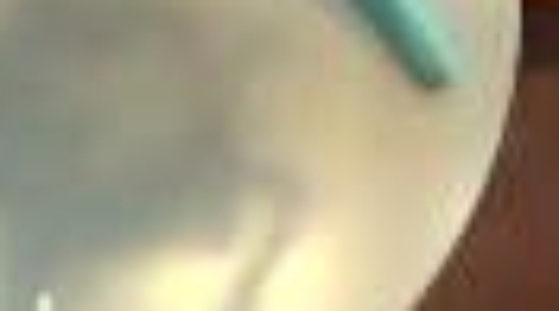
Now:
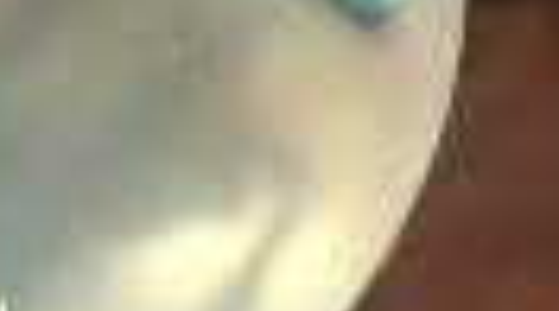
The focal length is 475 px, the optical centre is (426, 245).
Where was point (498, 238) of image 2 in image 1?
[498, 295]
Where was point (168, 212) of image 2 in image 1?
[225, 233]
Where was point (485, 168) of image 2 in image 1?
[494, 226]
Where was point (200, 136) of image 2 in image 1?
[265, 167]
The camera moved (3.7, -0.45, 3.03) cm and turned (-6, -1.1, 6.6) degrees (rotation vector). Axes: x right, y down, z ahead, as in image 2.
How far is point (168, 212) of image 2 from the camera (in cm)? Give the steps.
In image 1: (225, 233)
Lens distortion: too large to triangulate
Estimated depth ~ 31.6 cm
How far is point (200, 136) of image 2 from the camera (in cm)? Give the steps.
In image 1: (265, 167)
Lens distortion: too large to triangulate
Estimated depth ~ 31.9 cm
